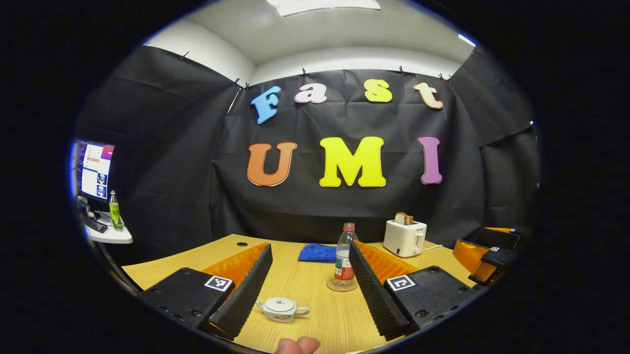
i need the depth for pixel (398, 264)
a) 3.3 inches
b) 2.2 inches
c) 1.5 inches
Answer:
a
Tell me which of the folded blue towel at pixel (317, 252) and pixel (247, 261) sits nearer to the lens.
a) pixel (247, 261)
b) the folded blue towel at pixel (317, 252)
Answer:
a
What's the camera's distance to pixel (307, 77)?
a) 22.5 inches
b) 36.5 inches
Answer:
b
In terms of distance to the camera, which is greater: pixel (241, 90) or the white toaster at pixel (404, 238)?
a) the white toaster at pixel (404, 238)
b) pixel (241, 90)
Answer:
b
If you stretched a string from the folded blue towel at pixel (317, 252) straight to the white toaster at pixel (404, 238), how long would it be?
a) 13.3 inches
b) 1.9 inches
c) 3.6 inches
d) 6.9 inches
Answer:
a
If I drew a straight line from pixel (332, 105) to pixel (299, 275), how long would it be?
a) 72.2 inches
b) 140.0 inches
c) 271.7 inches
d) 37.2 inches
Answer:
d
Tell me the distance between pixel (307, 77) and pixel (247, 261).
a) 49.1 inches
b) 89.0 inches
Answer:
a
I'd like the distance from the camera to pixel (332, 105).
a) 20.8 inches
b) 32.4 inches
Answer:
b
